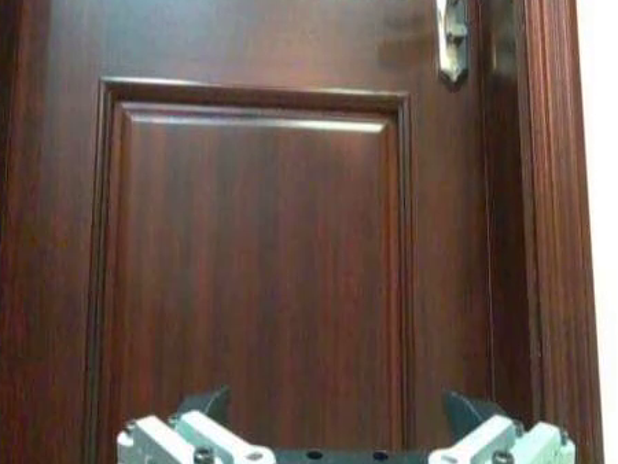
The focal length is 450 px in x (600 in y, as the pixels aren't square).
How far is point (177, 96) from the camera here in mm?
647

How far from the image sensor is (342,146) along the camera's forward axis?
0.663 metres

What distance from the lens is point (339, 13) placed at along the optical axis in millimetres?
685

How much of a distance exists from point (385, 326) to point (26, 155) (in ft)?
1.732

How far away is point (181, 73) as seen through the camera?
2.133ft

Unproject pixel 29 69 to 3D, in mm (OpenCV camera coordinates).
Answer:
(-387, -169, 626)

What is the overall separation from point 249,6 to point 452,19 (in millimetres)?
310

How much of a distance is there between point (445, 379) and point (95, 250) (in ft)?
1.679

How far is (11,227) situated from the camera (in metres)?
0.595

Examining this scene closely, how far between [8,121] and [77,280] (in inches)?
7.20

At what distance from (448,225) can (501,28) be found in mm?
224

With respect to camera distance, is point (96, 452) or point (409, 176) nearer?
point (96, 452)

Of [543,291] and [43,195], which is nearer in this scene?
[543,291]

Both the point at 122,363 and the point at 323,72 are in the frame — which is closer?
the point at 122,363

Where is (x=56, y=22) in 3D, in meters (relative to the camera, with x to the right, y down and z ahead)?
(-0.356, -0.222, 0.639)

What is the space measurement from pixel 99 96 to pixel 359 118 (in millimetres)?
372

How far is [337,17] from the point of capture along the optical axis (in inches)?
26.94

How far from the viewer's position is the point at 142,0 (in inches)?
25.87

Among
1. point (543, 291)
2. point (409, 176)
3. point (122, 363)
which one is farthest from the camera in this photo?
point (409, 176)

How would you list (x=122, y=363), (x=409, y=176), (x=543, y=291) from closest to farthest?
(x=543, y=291)
(x=122, y=363)
(x=409, y=176)

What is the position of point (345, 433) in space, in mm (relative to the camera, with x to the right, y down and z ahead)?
(52, 214, 621)

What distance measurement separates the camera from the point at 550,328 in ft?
1.776

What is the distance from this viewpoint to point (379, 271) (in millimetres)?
648
